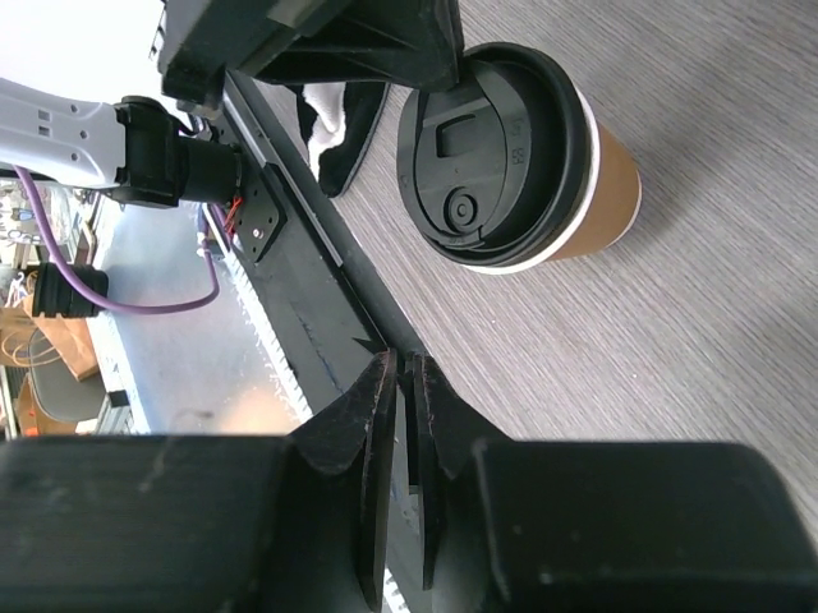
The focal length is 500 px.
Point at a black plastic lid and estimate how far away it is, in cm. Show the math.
Position in the image: (492, 150)
Edges: (411, 217), (577, 97)
Apparent size = √((577 - 411)² + (217 - 97)²) = 205 px
Actual size ≈ 8.0 cm
Distance = focal length · actual size / apparent size = 500 · 8.0 / 205 = 19.5 cm
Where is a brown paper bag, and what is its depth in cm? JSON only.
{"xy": [69, 335], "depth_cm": 122.3}
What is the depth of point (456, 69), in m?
0.181
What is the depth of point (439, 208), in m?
0.208
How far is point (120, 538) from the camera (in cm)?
3.0
